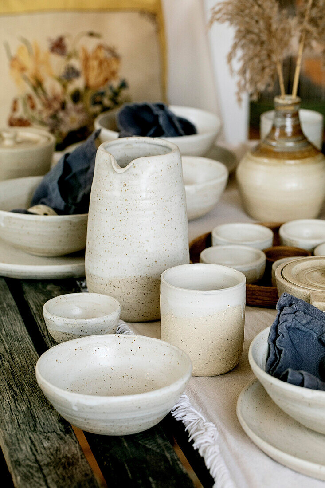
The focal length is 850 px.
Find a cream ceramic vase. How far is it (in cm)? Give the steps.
Pixel: (136, 222)
Edges: (129, 320), (142, 137)
Size in the image = sqrt((142 - 129)^2 + (320 - 137)^2) = 183 px
Actual size: about 20.1 cm
Depth = focal length * actual size / size in the image = 850 * 20.1 / 183 = 93.4 cm
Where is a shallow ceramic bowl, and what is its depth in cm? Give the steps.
Pixel: (113, 381)
Edges: (37, 381), (188, 381)
Size in the image = 188 - 37 = 151 px
Actual size: about 14.4 cm
Depth = focal length * actual size / size in the image = 850 * 14.4 / 151 = 81.1 cm
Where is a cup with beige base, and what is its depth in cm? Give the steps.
Pixel: (204, 315)
Edges: (192, 264), (218, 374)
Size in the image = sqrt((218 - 192)^2 + (374 - 264)^2) = 113 px
Actual size: about 11.4 cm
Depth = focal length * actual size / size in the image = 850 * 11.4 / 113 = 85.8 cm
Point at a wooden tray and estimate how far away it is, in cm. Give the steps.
Pixel: (252, 290)
Edges: (200, 235), (278, 298)
Size in the image = sqrt((278 - 200)^2 + (298 - 235)^2) = 100 px
Actual size: about 11.8 cm
Depth = focal length * actual size / size in the image = 850 * 11.8 / 100 = 100.3 cm
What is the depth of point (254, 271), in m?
1.01
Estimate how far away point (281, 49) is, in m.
1.25
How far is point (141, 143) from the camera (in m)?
0.94
